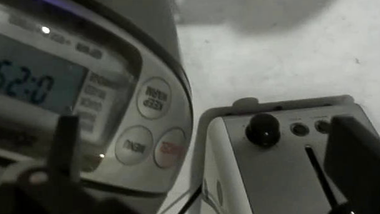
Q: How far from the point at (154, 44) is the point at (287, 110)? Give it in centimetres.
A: 27.4 centimetres
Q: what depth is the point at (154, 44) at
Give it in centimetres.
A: 21.2 centimetres
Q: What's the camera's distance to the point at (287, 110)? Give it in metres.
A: 0.462 metres
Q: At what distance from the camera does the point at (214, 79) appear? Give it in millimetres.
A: 439 millimetres
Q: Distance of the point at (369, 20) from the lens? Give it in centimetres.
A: 42.2 centimetres
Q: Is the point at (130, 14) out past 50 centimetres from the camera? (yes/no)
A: no
